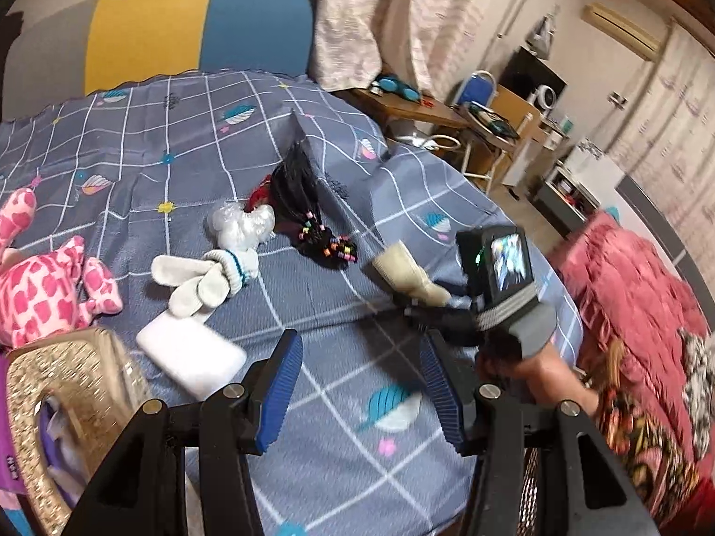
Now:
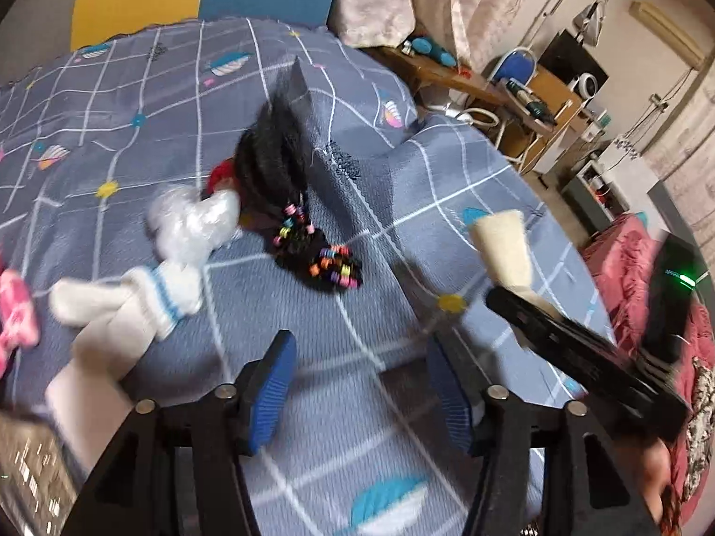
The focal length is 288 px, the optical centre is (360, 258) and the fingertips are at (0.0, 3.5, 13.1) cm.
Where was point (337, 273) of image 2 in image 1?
[342, 252]
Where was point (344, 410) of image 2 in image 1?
[354, 338]
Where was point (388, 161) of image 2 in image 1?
[367, 184]
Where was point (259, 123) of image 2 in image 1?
[286, 161]
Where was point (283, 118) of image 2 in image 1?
[300, 157]
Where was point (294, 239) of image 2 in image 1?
[312, 234]
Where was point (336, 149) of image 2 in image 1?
[329, 179]
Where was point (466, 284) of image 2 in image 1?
[431, 262]
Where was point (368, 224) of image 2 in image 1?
[358, 226]
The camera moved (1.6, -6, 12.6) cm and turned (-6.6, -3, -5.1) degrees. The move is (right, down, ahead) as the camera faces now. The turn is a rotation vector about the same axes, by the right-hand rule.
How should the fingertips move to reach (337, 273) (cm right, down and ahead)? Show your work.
Same point in image 1: (342, 252)
Lens distortion: small
Corrected for the turn = (342, 252) rotated by (6.6, 3, 5.1) degrees = (359, 218)
Shift in y = 218 - 273 = -55 px
Pixels from centre = 218 - 258 = -40 px
Depth = (focal length · move down - pixels from centre · move ahead) / shift = (288 · (-6) - (-40) · 12.6) / (-55) = (-1728 - (-504)) / (-55) = -1224 / (-55) = 22.3 cm
Right of the camera = (x - centre x) · depth / focal length = (337 - 360) · 22.3 / 288 = -1.8 cm
Down from the camera = (y - centre y) · depth / focal length = (273 - 258) · 22.3 / 288 = 1.2 cm
Offset = (right, down, depth) - fingertips = (-1.8, 1.2, 22.3) - (0.0, 3.5, 13.1) = (-1.8, -2.3, 9.2) cm
Between the fingers? no
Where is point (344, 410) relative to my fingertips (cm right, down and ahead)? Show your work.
Same point in image 1: (354, 338)
Lens distortion: too large to triangulate
Estimated depth ≈ 19.0 cm
Right of the camera ≈ -1.2 cm
Down from the camera ≈ 11.1 cm
Offset = (right, down, depth) - fingertips = (-1.2, 11.1, 19.0) - (0.0, 3.5, 13.1) = (-1.2, 7.6, 5.9) cm
Between the fingers? no
